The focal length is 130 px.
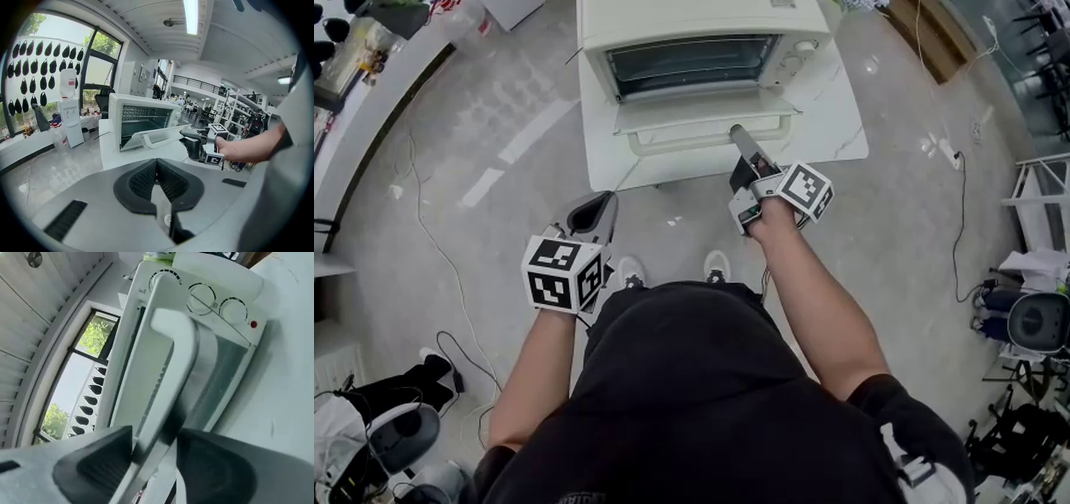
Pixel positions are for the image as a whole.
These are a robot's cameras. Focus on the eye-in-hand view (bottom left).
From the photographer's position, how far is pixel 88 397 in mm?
2146

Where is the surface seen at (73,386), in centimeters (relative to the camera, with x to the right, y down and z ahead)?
(-150.1, 17.5, 217.4)

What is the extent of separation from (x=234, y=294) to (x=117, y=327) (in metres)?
2.493

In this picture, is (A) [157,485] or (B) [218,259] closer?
(B) [218,259]

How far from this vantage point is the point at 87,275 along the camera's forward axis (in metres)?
2.070

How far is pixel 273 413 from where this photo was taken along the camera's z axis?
15.4cm

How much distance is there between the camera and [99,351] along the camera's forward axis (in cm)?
230.4

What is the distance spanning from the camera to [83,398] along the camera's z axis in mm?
2138

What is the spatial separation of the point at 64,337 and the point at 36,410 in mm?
1385

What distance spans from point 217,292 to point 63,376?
2717 millimetres

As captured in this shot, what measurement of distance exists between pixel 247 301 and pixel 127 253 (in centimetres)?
369.2

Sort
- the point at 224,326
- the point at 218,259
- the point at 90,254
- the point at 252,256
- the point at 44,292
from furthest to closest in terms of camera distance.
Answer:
1. the point at 90,254
2. the point at 44,292
3. the point at 252,256
4. the point at 218,259
5. the point at 224,326

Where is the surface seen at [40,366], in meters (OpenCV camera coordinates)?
(-1.927, -0.151, 1.764)

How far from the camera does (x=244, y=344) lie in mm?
212

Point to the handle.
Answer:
(176,346)

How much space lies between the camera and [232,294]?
0.180 meters

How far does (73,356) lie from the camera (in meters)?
2.246

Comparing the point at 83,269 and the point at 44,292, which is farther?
the point at 83,269
